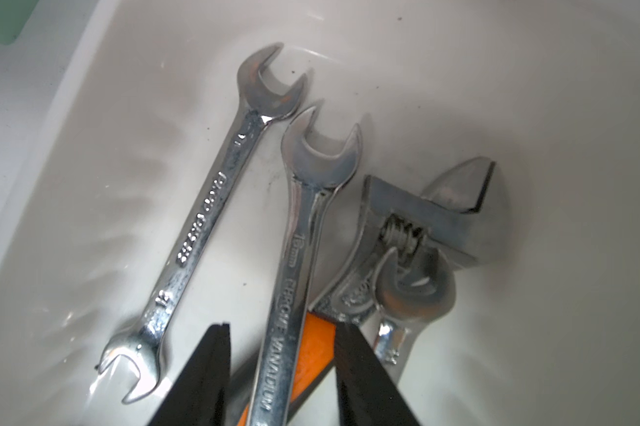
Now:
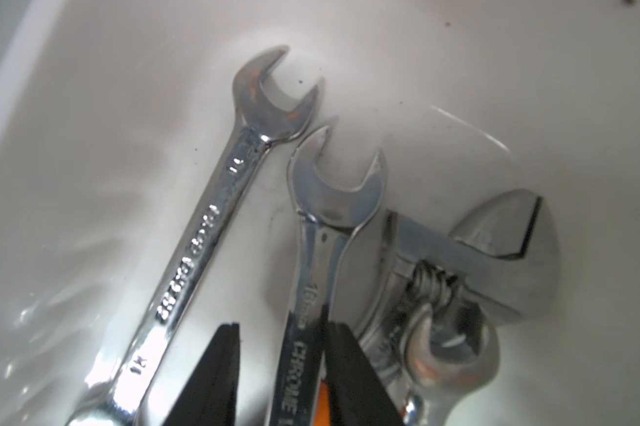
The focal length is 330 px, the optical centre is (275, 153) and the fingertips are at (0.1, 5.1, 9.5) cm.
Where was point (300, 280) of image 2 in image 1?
[291, 230]
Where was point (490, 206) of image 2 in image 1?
[453, 171]
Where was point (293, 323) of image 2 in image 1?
[284, 263]
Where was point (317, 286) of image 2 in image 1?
[304, 234]
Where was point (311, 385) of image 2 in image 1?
[299, 314]
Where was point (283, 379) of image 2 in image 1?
[276, 307]
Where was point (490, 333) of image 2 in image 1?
[448, 274]
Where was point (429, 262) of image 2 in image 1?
[398, 216]
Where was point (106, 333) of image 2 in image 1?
[137, 274]
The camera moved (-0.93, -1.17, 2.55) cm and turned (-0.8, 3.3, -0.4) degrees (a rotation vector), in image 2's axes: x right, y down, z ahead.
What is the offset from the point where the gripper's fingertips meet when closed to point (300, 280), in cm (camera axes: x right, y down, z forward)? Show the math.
Match in image 1: (291, 230)
Lens distortion: small
Corrected for the turn = (291, 230) rotated by (0.8, -3.3, 0.4) degrees = (271, 225)
Shift in y = 225 - 280 = -55 px
Pixels from centre = 225 - 153 = 72 px
Depth = (focal length × move down - pixels from centre × move ahead) / shift = (330 × (-1.17) - 72 × 2.55) / (-55) = (-386.1 - 183.6) / (-55) = -569.7 / (-55) = 10.4 cm
Right of the camera ≈ 0.8 cm
Down from the camera ≈ 3.7 cm
Offset = (right, down, depth) - fingertips = (0.8, 3.7, 10.4) - (0.1, 5.1, 9.5) = (0.7, -1.4, 0.9) cm
Between the fingers? maybe
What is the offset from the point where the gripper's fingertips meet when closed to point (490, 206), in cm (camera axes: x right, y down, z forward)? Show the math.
Match in image 1: (453, 171)
Lens distortion: small
Corrected for the turn = (453, 171) rotated by (0.8, -3.3, 0.4) degrees = (429, 167)
Shift in x = 429 - 490 = -61 px
Pixels from centre = 429 - 275 = 154 px
Depth = (focal length × move right - pixels from centre × move ahead) / shift = (330 × (-0.93) - 154 × 2.55) / (-61) = (-306.9 - 392.7) / (-61) = -699.6 / (-61) = 11.5 cm
Right of the camera = (x - centre x) × depth / focal length = (490 - 275) × 11.5 / 330 = 7.5 cm
Down from the camera = (y - centre y) × depth / focal length = (206 - 153) × 11.5 / 330 = 1.8 cm
Offset = (right, down, depth) - fingertips = (7.5, 1.8, 11.5) - (0.1, 5.1, 9.5) = (7.4, -3.3, 2.0) cm
Between the fingers? no
